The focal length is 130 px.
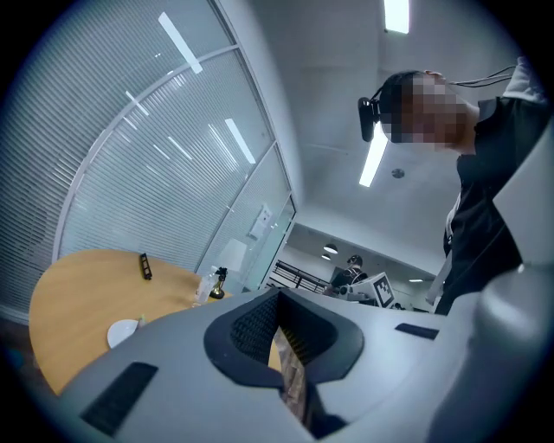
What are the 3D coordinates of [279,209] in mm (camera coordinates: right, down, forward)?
(45, -231, 2260)

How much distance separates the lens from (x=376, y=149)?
1.256 meters

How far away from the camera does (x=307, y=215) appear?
124.02 inches

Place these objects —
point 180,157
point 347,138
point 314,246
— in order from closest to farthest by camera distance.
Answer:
point 180,157 < point 347,138 < point 314,246

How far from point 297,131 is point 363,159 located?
118.1cm

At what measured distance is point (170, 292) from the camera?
0.493 metres

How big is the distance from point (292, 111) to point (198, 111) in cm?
140.1

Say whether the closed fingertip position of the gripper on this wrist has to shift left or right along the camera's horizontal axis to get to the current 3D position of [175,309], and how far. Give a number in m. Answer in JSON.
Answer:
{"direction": "left", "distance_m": 0.434}

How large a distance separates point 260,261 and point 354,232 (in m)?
2.159

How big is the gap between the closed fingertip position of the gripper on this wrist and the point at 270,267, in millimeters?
2834

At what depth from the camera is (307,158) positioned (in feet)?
7.594

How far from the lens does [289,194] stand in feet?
8.051

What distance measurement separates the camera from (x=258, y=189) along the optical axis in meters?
1.563

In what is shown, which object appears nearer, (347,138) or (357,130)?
(357,130)

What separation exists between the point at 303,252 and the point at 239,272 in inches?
143.64

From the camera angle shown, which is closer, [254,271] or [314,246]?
[254,271]

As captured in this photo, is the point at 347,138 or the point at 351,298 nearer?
the point at 351,298

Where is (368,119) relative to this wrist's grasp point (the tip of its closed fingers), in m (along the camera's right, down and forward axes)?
(0.180, -0.265, 0.083)

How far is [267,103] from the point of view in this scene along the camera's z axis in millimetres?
1090

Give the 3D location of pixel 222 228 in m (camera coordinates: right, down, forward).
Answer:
(-0.540, 0.057, 1.238)

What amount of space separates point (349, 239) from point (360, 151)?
1818 millimetres

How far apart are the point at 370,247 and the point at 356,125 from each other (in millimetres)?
2408

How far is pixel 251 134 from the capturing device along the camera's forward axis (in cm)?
114.5

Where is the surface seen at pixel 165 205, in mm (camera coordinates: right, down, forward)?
(-730, -116, 708)

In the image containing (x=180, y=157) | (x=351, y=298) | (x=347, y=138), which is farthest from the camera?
(x=347, y=138)

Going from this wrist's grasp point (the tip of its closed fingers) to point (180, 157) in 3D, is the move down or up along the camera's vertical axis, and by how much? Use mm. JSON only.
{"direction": "up", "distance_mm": 481}

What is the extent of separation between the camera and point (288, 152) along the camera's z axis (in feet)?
5.953
